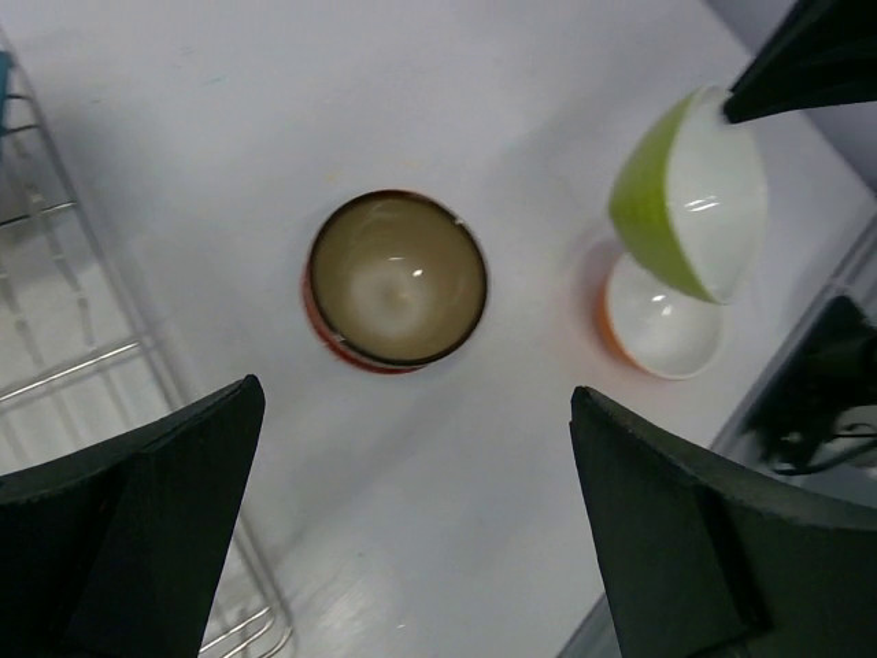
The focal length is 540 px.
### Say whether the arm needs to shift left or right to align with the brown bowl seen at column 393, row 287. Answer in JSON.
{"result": "left"}

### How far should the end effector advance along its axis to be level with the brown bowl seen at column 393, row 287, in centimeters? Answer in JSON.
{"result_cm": 18.5}

